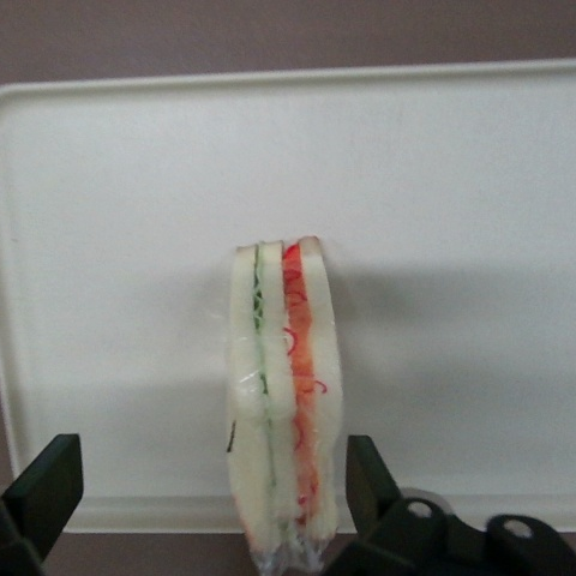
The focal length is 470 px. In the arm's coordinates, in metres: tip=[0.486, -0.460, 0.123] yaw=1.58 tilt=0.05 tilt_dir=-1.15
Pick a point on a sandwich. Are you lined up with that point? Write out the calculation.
Sandwich: at (280, 397)
Spot straight below the gripper: (229, 392)
Gap right in the image ~ 0.023 m
Gap up in the image ~ 0.000 m
Image right, in the arm's axes = (cos(yaw), sin(yaw)) = (cos(1.58), sin(1.58)) = (-0.009, 1.000)
Image up, in the arm's axes = (-sin(yaw), cos(yaw)) = (-1.000, -0.009)
Move = gap right * image right + gap up * image up = 0.023 * (-0.009, 1.000) + 0.000 * (-1.000, -0.009) = (0.000, 0.023) m
Target = tip + move = (0.486, -0.460) + (0.000, 0.023) = (0.486, -0.437) m
Length of the move = sqrt(0.000**2 + 0.023**2) = 0.023 m
Lined up (within 0.02 m)? 0.023 >= 0.02, so no
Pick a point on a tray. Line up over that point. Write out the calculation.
Tray: at (106, 240)
Spot straight below the gripper: (229, 392)
Gap right in the image ~ -0.074 m
Gap up in the image ~ 0.064 m
Image right, in the arm's axes = (cos(yaw), sin(yaw)) = (cos(1.58), sin(1.58)) = (-0.009, 1.000)
Image up, in the arm's axes = (-sin(yaw), cos(yaw)) = (-1.000, -0.009)
Move = gap right * image right + gap up * image up = -0.074 * (-0.009, 1.000) + 0.064 * (-1.000, -0.009) = (-0.063, -0.075) m
Target = tip + move = (0.486, -0.460) + (-0.063, -0.075) = (0.423, -0.535) m
Length of the move = sqrt((-0.063)**2 + (-0.075)**2) = 0.098 m
Lined up before the move (within 0.02 m)? 0.098 >= 0.02, so no
